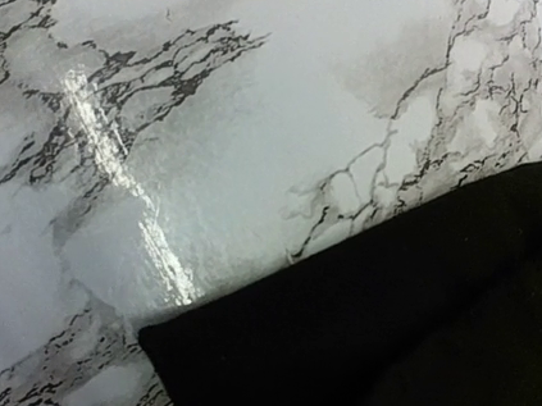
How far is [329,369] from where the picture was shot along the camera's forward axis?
104 millimetres

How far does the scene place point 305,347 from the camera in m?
0.103

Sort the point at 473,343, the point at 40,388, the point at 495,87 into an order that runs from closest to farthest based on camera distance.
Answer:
the point at 40,388 → the point at 473,343 → the point at 495,87

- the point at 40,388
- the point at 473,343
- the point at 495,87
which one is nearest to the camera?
the point at 40,388

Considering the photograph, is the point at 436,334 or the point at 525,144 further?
the point at 525,144

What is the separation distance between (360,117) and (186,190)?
0.055 metres

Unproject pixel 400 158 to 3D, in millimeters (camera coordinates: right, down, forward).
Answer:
(40, -14, 128)

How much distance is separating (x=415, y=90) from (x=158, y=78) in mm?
81

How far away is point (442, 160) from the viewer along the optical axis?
13.5 centimetres

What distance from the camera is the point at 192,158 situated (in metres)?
0.105

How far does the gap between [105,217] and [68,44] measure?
4.4 centimetres

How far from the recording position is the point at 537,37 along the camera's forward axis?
0.535 feet

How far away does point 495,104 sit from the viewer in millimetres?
147

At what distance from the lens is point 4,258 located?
8.8 centimetres

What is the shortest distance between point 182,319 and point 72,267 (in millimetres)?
29

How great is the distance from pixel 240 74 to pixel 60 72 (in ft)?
0.152

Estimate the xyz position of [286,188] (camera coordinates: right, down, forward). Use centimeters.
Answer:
(0.4, -0.4, 11.4)

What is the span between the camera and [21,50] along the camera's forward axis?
91mm

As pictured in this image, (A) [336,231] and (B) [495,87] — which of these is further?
(B) [495,87]

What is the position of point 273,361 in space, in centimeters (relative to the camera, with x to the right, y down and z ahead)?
(0.0, 3.9, 10.1)

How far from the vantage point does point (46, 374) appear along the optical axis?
8.9 cm

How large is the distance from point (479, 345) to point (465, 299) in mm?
15

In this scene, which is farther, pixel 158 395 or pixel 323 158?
pixel 323 158
